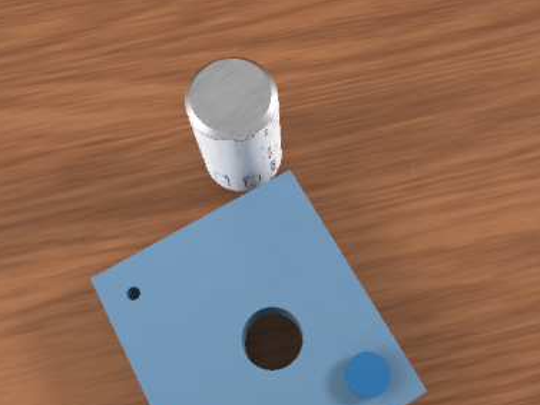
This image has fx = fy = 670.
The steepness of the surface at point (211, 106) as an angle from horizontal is 0°.
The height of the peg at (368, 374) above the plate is 0.3 inches.
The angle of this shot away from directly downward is 17°.
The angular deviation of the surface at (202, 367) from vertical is 90°.
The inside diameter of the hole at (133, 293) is 0.4 inches.
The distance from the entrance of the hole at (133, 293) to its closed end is 0.5 inches.
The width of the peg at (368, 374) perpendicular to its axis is 1.3 inches.
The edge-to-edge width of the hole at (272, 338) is 1.8 inches.
